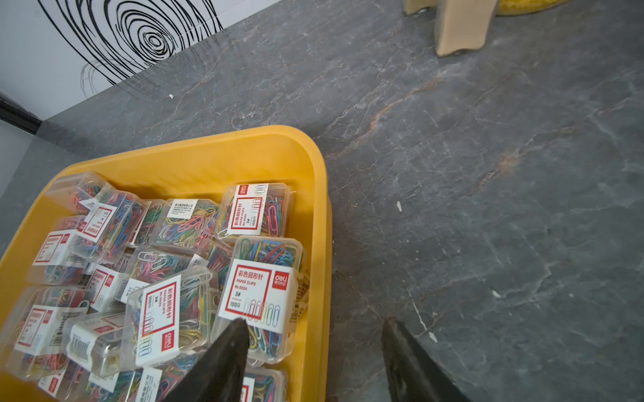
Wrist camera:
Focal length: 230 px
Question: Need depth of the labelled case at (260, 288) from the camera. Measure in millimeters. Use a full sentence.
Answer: The labelled case at (260, 288) has a depth from the camera of 146 millimeters.

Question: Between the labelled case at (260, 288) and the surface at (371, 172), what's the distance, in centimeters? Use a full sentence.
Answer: The segment joining the labelled case at (260, 288) and the surface at (371, 172) has a length of 13.3 centimeters.

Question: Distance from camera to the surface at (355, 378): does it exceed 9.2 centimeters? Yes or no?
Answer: Yes.

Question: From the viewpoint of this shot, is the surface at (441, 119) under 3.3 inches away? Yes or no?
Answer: No.

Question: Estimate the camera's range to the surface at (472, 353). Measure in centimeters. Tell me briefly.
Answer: The surface at (472, 353) sits 14.0 centimeters from the camera.

